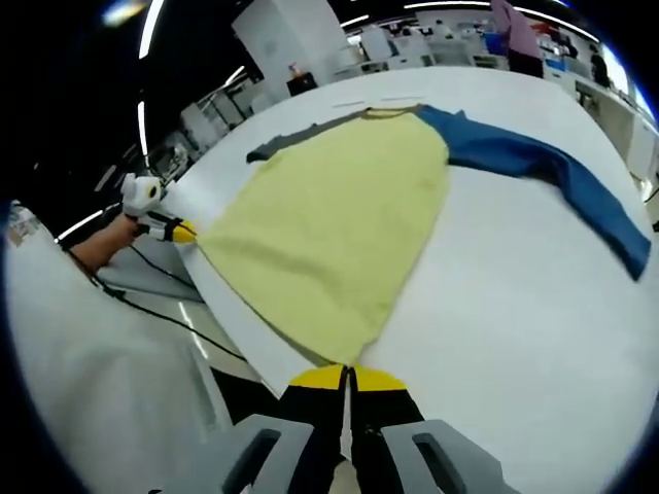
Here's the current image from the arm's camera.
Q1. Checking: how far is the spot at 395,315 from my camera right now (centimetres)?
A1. about 13.6 centimetres

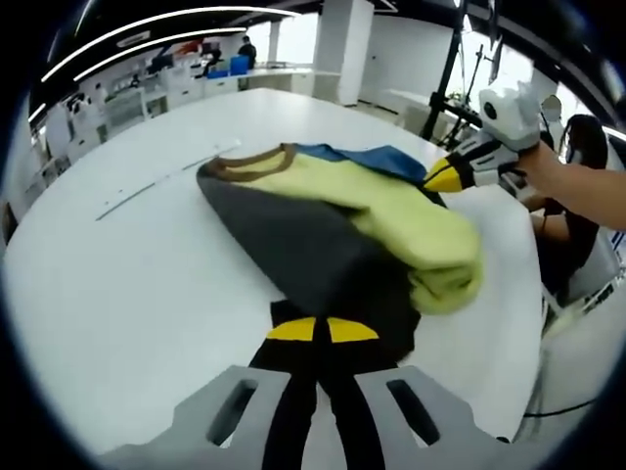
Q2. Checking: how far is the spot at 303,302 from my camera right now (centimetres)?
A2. about 12.7 centimetres

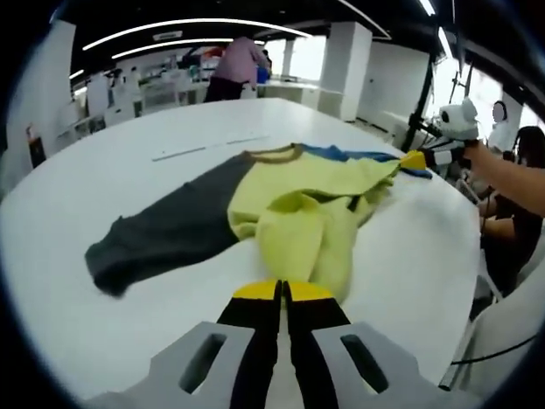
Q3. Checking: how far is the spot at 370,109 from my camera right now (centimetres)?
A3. about 386.8 centimetres

